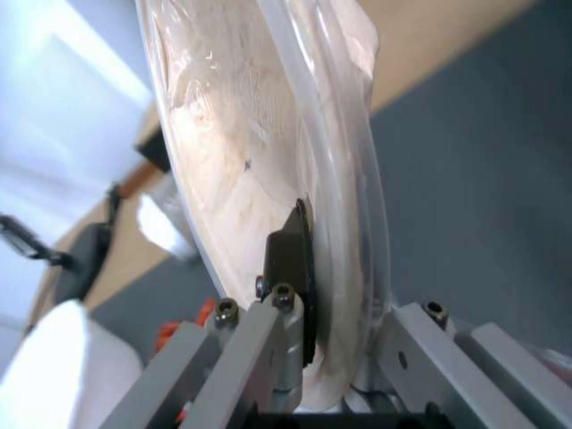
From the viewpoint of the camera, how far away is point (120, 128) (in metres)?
0.569

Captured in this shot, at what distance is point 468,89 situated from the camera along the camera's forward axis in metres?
0.292

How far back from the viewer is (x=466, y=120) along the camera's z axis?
0.918ft

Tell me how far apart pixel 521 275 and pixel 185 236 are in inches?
13.31

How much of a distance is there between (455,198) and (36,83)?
0.674 meters

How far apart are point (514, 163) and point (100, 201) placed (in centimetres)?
79.5

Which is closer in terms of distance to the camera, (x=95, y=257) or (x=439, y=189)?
(x=439, y=189)

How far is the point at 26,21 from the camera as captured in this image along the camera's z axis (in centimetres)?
45.5

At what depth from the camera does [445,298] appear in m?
0.227

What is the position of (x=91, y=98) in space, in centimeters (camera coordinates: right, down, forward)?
(-36.3, -16.1, 53.1)

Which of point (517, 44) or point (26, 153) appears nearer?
point (517, 44)

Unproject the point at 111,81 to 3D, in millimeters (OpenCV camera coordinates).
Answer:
(-309, -175, 503)

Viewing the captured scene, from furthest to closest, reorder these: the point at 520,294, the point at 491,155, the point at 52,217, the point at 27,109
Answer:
the point at 52,217, the point at 27,109, the point at 491,155, the point at 520,294

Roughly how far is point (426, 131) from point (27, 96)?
2.206 ft

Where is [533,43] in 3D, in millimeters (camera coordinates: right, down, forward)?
(235, -122, 272)

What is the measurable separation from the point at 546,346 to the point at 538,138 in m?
0.130

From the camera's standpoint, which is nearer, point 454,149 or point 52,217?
point 454,149

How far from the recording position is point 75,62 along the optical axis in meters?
0.495

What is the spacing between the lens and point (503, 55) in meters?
0.285

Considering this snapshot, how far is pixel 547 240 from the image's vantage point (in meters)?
0.207

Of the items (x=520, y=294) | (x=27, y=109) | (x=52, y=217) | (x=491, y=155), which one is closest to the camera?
(x=520, y=294)

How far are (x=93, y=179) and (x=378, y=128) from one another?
0.640 meters

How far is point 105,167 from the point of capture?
63.5cm
